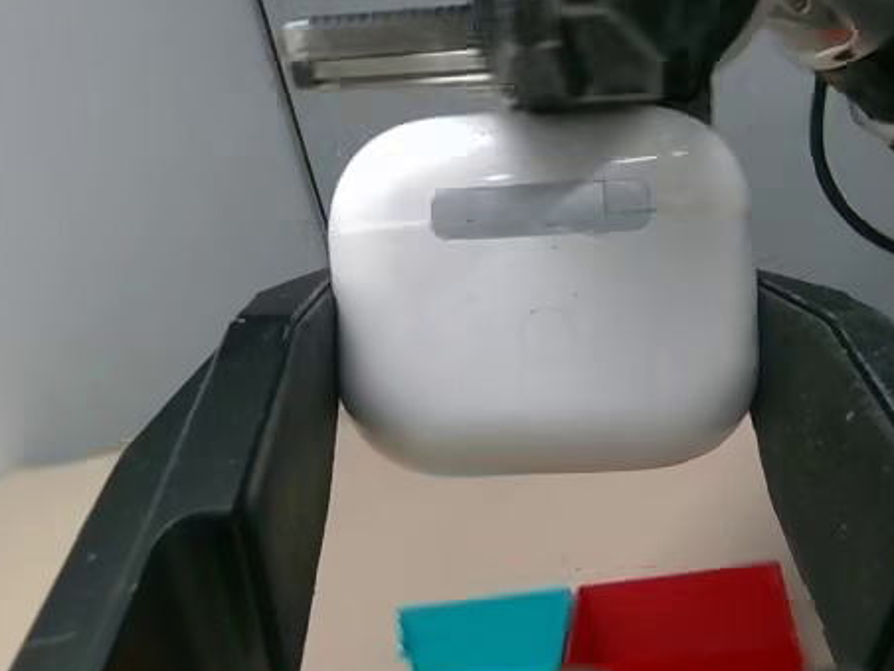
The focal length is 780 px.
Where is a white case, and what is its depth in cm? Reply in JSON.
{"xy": [542, 276], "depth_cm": 8.9}
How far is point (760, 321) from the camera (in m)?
0.092
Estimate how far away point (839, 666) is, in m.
0.070
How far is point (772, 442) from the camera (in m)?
0.089
